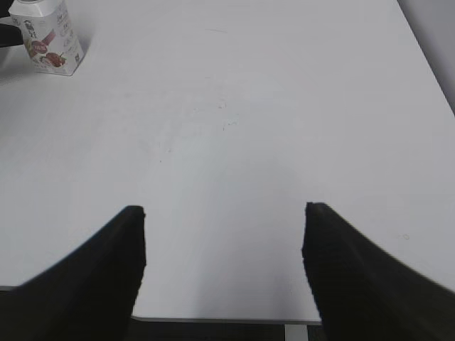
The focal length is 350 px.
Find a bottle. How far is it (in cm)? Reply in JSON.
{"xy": [50, 42], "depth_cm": 44.7}
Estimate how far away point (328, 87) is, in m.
0.506
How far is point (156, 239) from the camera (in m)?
0.360
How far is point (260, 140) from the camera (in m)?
0.443
